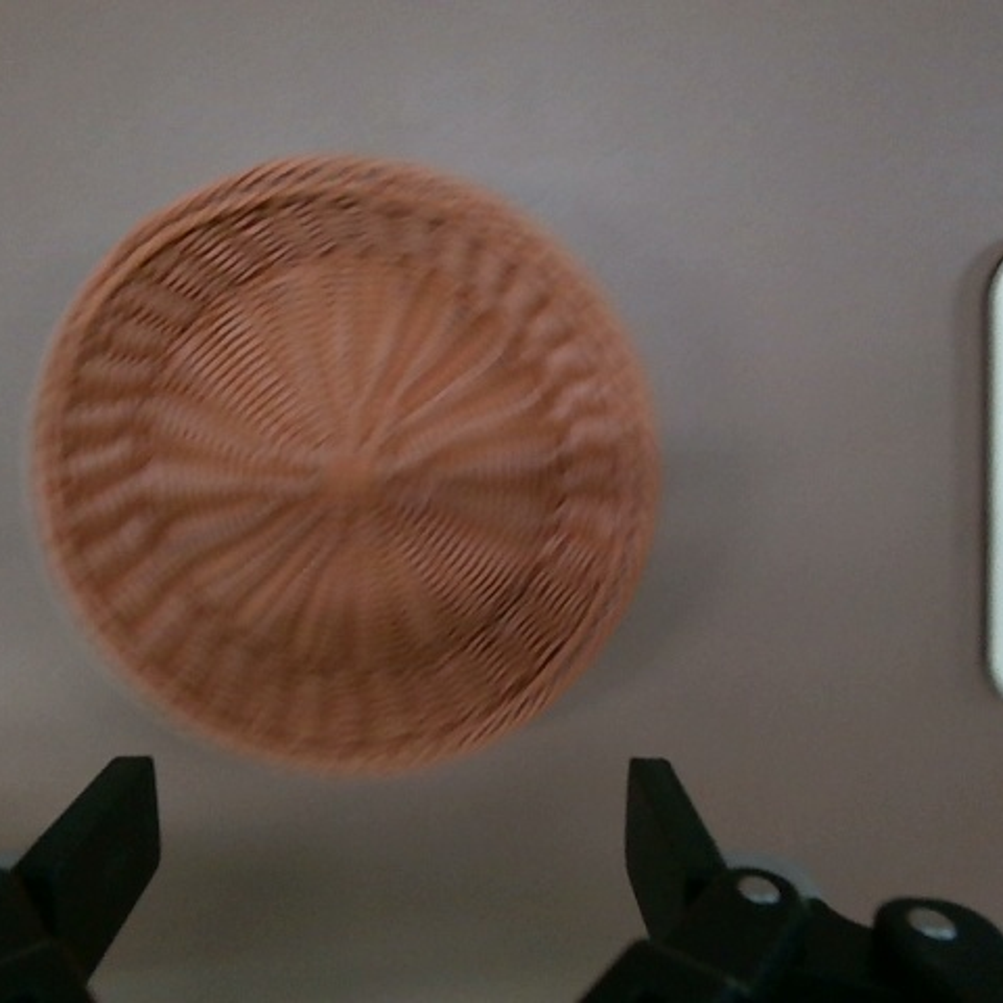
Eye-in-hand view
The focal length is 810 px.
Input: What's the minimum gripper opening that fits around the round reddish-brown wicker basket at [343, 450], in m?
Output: 0.291 m
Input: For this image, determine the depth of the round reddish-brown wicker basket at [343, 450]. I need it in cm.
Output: 41.9 cm
